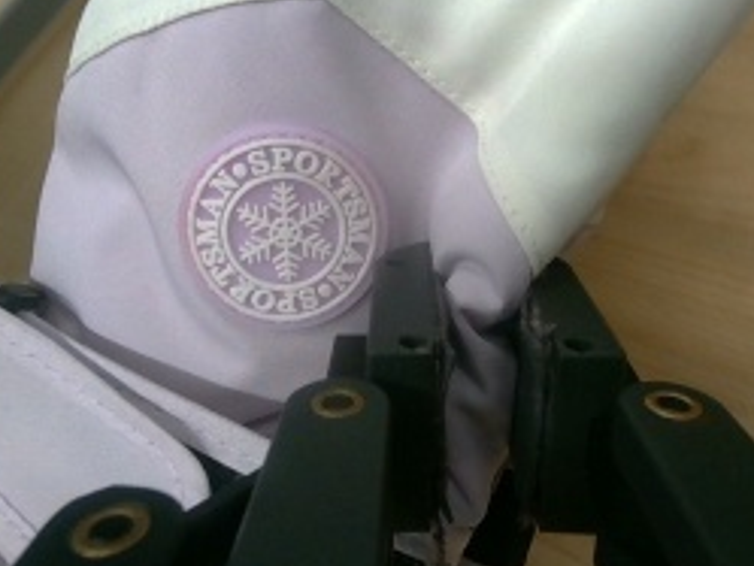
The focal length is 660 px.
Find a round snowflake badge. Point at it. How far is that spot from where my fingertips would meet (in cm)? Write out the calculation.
Where the fingertips would meet: pixel (453, 310), depth ≈ 11.2 cm
Round snowflake badge: pixel (283, 228), depth ≈ 8.7 cm
Forward = object depth - fingertip depth = 8.7 - 11.2 = -2.5 cm
Right of the fingertips ≈ -2.4 cm
Down from the fingertips ≈ -1.2 cm
Distance = sqrt(forward^2 + right^2 + down^2) = sqrt((-2.5)^2 + (-2.4)^2 + (-1.2)^2) = 3.7 cm
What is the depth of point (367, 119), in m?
0.087
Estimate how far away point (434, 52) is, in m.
0.085
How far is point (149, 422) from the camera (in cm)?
8.5
